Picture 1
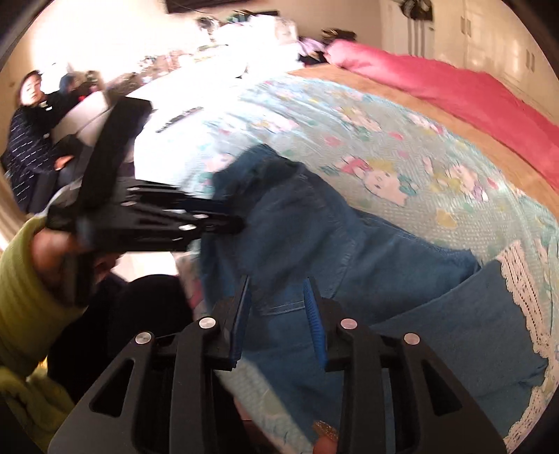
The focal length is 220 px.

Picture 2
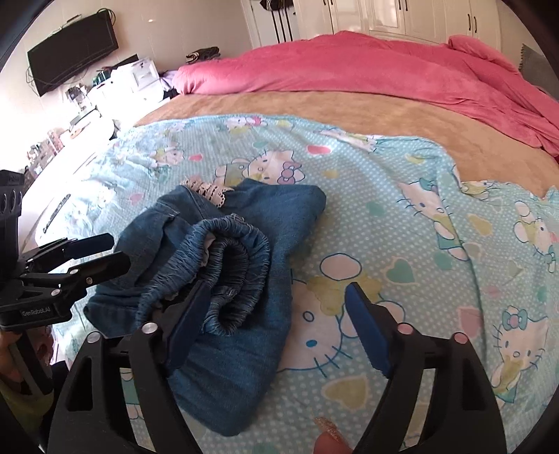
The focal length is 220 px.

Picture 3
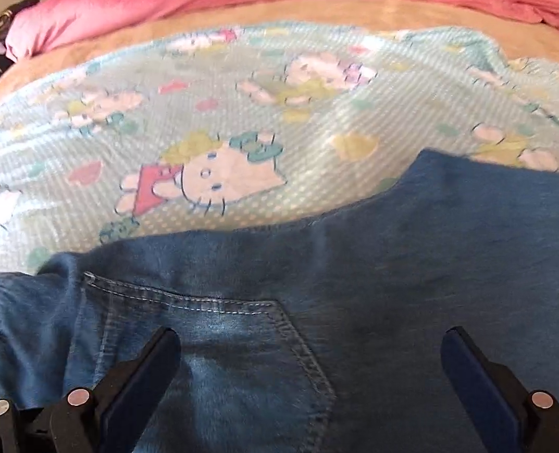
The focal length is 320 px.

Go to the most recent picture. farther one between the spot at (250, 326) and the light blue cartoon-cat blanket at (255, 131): The light blue cartoon-cat blanket at (255, 131)
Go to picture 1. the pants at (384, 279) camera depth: 16.9 cm
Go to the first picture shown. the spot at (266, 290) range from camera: 17.9 cm
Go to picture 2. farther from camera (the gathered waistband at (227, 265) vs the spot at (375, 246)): The spot at (375, 246)
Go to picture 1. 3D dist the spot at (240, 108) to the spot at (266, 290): 48.4 cm
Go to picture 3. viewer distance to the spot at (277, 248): 15.8 cm
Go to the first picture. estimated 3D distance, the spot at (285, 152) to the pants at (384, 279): 24.2 cm
